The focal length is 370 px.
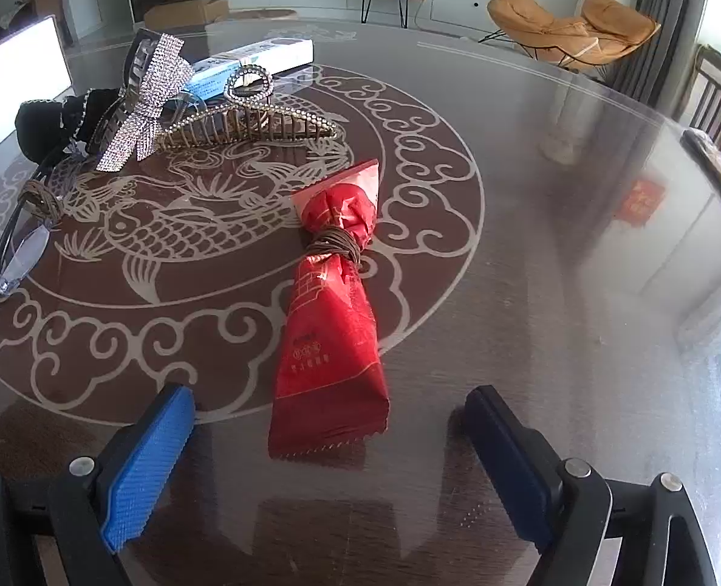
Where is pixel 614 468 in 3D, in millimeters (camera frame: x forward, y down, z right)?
(107, 66, 98)

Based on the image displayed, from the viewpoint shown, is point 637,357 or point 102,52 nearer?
point 637,357

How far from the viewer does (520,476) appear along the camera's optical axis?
3.02 inches

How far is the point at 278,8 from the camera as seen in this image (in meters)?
2.159

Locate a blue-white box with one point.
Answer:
(252,58)

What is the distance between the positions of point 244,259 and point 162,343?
0.050 m

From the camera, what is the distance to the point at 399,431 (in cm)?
11.5

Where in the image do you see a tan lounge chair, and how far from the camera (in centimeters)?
(575, 25), 110.7 centimeters

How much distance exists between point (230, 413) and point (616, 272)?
0.193m

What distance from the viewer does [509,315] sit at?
144mm

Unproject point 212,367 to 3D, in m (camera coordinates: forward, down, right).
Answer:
(0.122, 0.026, -0.051)

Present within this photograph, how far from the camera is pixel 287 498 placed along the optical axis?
0.099 m

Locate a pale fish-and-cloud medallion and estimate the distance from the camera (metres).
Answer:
(174,295), 0.138 metres

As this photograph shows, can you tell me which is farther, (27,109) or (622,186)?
(622,186)

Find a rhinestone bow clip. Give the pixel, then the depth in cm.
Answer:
(150,106), 16.2 cm

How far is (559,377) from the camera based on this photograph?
5.09 inches

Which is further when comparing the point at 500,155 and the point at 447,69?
the point at 447,69

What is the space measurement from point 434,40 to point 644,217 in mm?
327

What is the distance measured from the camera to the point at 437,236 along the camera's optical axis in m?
0.168

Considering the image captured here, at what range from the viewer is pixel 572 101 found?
30.9cm

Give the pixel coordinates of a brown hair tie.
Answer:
[334, 244]

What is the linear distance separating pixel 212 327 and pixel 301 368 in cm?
5.4
